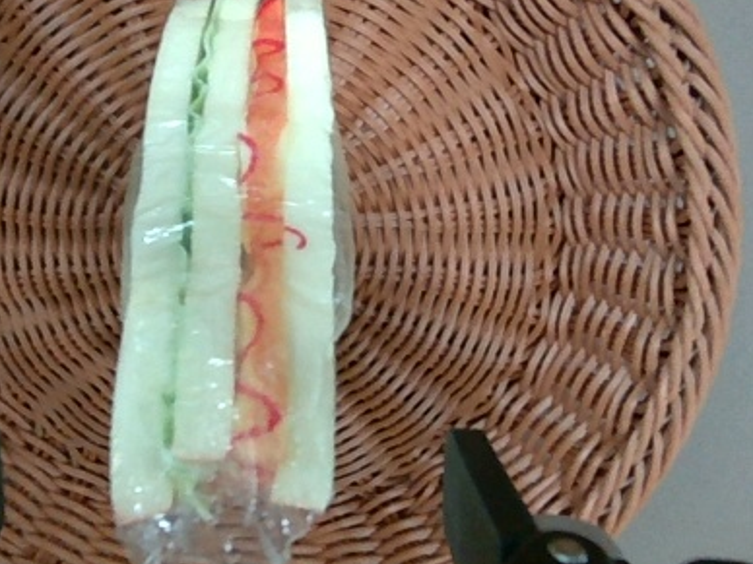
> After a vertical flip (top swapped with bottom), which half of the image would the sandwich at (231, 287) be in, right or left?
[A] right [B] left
B
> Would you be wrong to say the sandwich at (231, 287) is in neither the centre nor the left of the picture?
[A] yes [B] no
A
